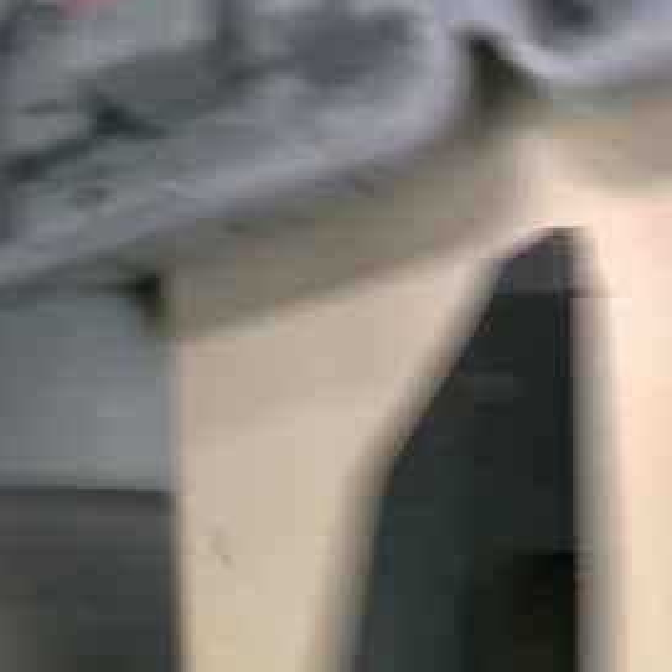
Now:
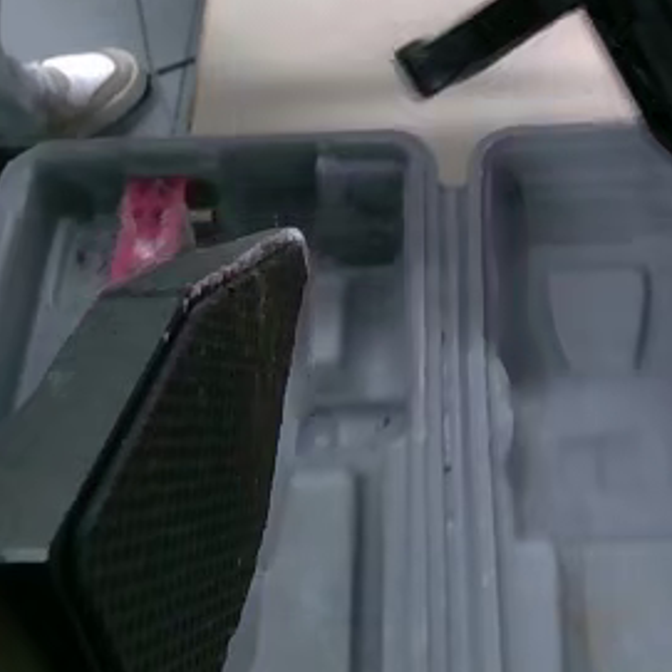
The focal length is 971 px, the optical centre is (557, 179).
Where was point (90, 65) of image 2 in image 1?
out of view
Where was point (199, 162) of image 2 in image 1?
out of view
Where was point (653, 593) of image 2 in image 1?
out of view
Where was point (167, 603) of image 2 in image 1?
on the gripper
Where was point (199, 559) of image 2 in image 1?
on the gripper
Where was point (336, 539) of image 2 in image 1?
out of view
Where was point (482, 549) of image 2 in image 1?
out of view
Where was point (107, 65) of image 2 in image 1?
out of view
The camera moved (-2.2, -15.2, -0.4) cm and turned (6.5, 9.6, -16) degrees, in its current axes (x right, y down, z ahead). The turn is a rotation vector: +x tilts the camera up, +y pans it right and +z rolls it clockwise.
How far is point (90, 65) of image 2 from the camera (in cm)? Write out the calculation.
Match in image 1: out of view, so can't triangulate
Depth: about 104.6 cm
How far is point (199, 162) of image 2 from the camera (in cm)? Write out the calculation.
Match in image 1: out of view, so can't triangulate
Depth: about 27.3 cm
